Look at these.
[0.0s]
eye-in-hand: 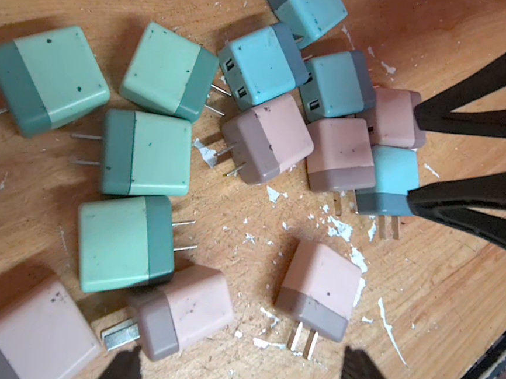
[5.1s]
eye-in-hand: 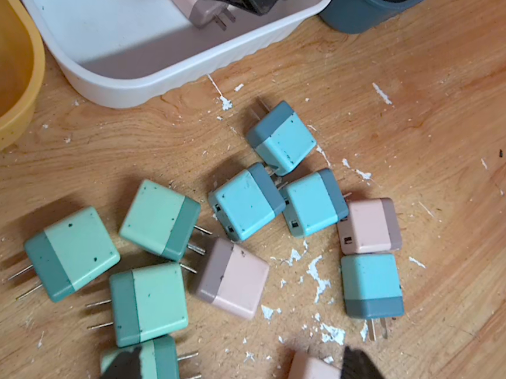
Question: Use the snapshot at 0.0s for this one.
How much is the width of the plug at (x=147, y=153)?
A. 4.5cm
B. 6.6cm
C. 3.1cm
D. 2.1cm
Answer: A. 4.5cm

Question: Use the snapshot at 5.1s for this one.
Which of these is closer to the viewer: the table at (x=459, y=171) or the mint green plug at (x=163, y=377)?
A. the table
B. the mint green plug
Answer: B. the mint green plug

